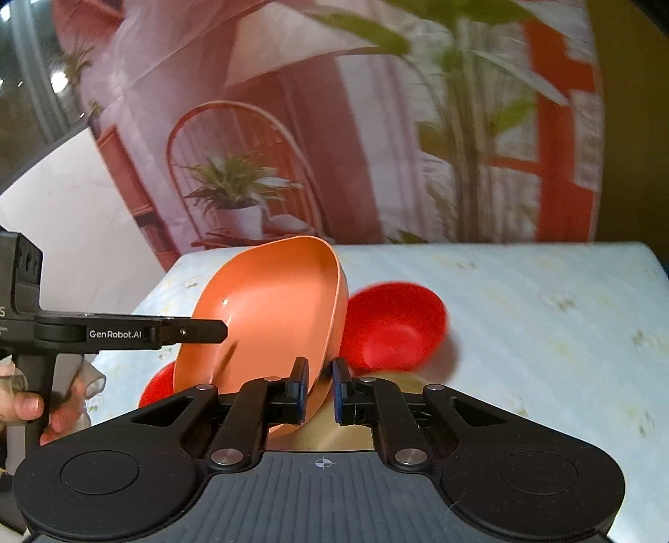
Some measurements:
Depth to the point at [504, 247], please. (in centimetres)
42.3
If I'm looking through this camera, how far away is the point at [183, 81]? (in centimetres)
50.2
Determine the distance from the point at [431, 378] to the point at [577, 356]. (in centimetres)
16.5
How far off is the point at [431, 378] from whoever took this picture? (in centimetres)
29.5
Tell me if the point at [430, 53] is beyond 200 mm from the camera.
yes
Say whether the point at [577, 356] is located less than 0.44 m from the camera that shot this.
yes
